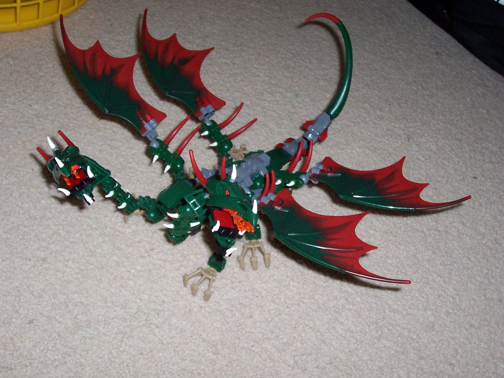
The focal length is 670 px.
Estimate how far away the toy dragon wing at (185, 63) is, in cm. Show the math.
Endpoints: (141, 42), (225, 103)
True size ~ 11.1 cm
Size in the image = sqrt((225 - 141)**2 + (103 - 42)**2) = 104 px
Distance = focal length * true size / size in the image = 670 * 11.1 / 104 = 71.5 cm
